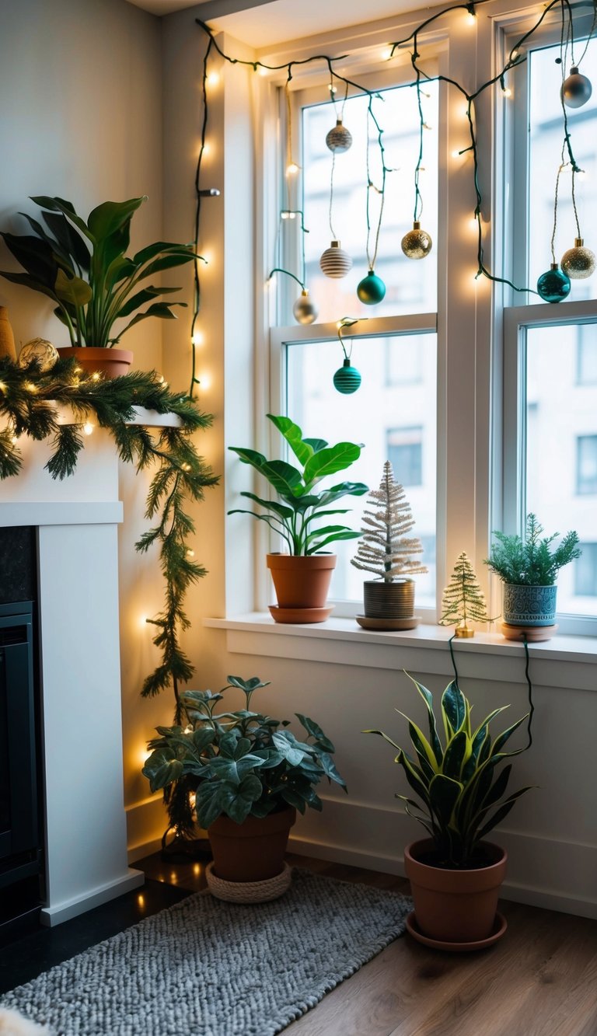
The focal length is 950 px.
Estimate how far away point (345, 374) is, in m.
3.010
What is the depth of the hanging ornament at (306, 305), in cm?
311.3
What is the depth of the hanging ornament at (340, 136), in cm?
298.6
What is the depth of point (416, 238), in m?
2.818
